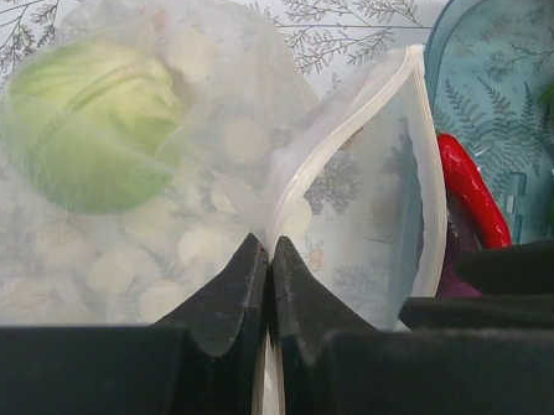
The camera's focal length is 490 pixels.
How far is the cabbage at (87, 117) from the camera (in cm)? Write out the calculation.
True span ≈ 10.7 cm
Edges: (80, 212), (94, 40)
Span in pixels = sqrt((94 - 80)^2 + (212 - 40)^2) = 173 px
Distance from the camera = focal length * true span / span in pixels = 490 * 10.7 / 173 = 30.3 cm
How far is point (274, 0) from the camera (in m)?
0.34
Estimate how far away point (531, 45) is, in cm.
39.1
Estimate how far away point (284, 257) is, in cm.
12.0
